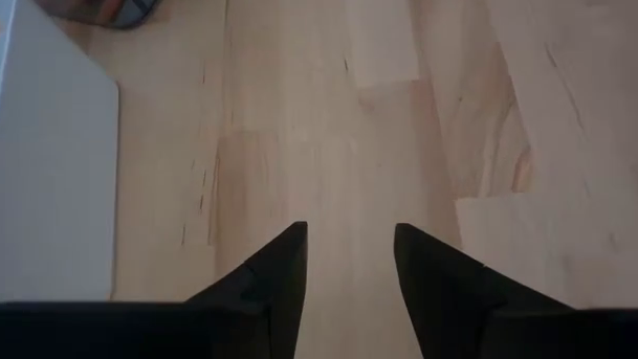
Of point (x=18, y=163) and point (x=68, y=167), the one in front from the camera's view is point (x=18, y=163).
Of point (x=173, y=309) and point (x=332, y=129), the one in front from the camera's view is point (x=173, y=309).
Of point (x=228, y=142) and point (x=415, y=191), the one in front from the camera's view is point (x=415, y=191).
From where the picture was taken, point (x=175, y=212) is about 21.1 centimetres away.
